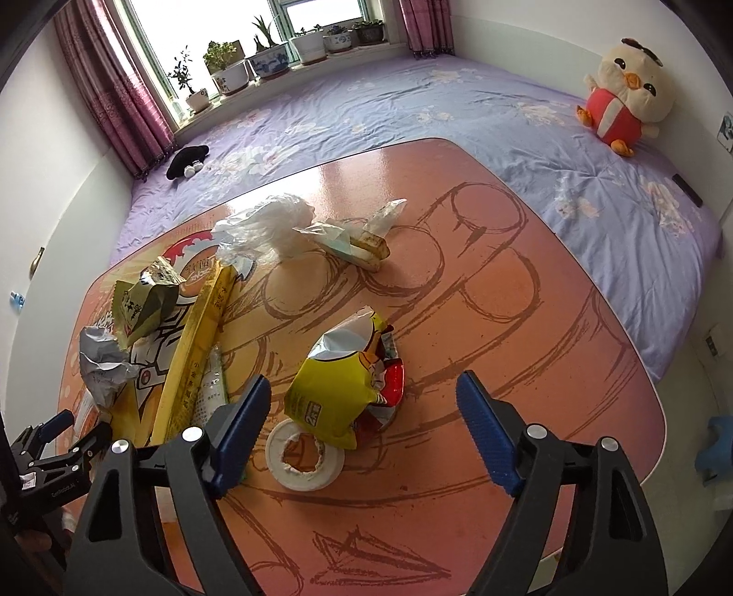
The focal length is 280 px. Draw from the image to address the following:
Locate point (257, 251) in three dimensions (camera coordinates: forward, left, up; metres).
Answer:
(0.186, 0.076, 0.035)

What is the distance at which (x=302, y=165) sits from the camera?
795mm

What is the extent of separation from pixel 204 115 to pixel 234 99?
0.195 meters

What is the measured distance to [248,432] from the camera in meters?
0.083

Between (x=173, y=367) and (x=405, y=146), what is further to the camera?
(x=405, y=146)

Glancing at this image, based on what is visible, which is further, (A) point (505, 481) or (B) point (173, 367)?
(B) point (173, 367)

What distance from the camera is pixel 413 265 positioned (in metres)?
0.187

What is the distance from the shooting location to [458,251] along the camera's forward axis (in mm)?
188

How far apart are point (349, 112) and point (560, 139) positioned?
0.813m

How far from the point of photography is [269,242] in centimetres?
18.6

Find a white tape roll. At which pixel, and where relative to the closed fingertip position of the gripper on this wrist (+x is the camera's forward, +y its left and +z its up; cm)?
[306,455], offset (-0.5, 3.1, -4.0)

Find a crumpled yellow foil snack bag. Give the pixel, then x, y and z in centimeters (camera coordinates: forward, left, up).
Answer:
(341,390), at (11.6, 1.0, -3.8)

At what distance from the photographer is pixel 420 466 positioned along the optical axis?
11.9 centimetres

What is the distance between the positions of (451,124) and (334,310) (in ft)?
2.985

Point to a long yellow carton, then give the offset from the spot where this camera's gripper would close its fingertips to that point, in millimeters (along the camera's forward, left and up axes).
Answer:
(197, 353), offset (30, 111, 2)

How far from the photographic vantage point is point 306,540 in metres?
0.103

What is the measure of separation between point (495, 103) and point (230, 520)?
1.340m

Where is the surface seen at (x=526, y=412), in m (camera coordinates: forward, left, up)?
(0.122, -0.084, -0.058)

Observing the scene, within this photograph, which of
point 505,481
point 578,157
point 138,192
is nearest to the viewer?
point 505,481

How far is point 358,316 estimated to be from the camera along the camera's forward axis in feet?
0.487
